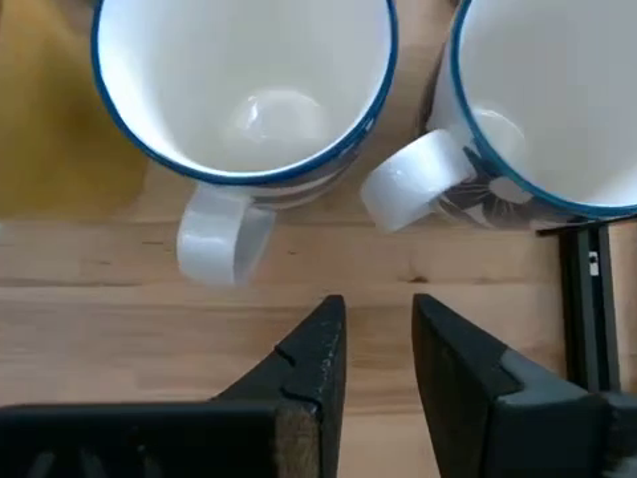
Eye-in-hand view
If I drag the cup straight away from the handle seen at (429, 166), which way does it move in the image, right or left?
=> left
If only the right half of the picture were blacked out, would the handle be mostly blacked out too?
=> yes
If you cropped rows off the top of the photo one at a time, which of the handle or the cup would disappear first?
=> the cup
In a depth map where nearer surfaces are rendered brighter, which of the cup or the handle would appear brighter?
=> the handle
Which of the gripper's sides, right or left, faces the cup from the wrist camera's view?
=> left
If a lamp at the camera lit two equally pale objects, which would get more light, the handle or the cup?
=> the handle
